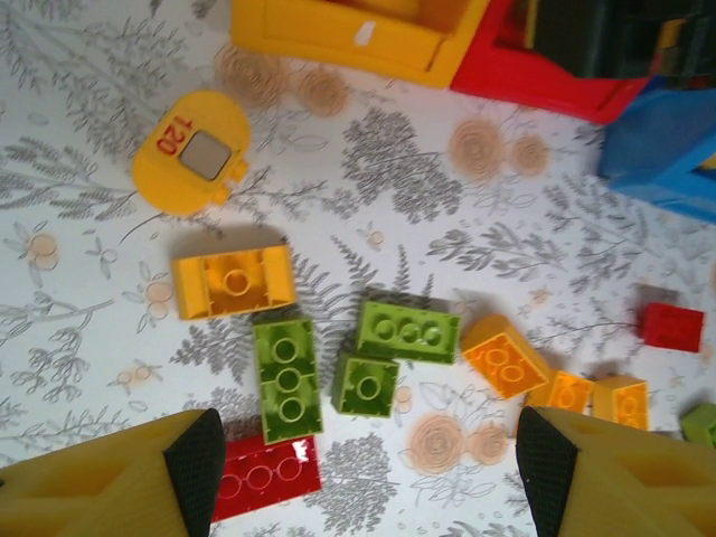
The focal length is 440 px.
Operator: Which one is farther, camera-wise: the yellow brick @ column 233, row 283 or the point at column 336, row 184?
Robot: point at column 336, row 184
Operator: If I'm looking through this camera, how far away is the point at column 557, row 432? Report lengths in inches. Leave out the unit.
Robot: 3.0
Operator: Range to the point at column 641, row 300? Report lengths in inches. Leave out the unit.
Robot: 13.2
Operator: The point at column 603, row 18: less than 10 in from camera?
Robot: yes
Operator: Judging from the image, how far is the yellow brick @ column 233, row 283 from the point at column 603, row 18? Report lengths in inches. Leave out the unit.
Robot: 7.8
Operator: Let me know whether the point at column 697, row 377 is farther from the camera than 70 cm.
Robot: no
